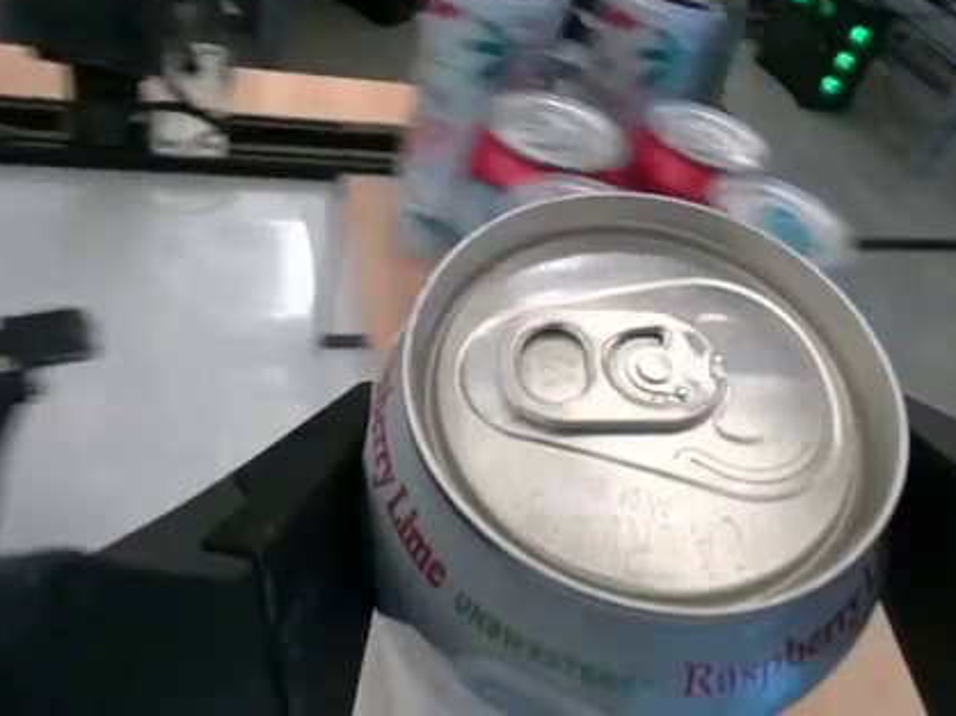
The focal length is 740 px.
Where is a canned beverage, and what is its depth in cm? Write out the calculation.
Location: (639, 449)
Edge pixels: (367, 450), (906, 459)
Apparent span = sqrt((906 - 367)^2 + (459 - 450)^2) = 539 px
Real span ≈ 6.0 cm
Depth = focal length * real span / apparent span = 740 * 6.0 / 539 = 8.2 cm
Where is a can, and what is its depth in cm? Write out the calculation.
Location: (698, 145)
Edge pixels: (635, 138), (762, 169)
Apparent span = sqrt((762 - 635)^2 + (169 - 138)^2) = 131 px
Real span ≈ 5.7 cm
Depth = focal length * real span / apparent span = 740 * 5.7 / 131 = 32.2 cm
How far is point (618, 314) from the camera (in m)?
0.090
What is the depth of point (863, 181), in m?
2.936
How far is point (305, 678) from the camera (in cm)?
7.4
